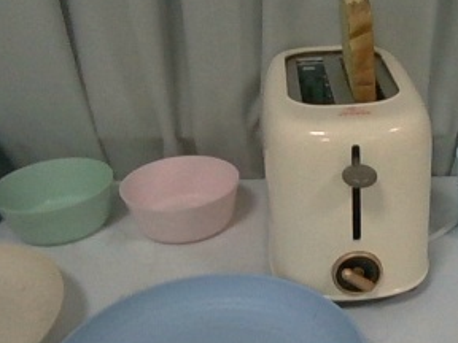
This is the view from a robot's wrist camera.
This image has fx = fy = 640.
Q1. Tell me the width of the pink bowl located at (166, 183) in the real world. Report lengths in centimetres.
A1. 11.2cm.

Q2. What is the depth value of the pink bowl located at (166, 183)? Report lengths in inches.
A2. 26.6in.

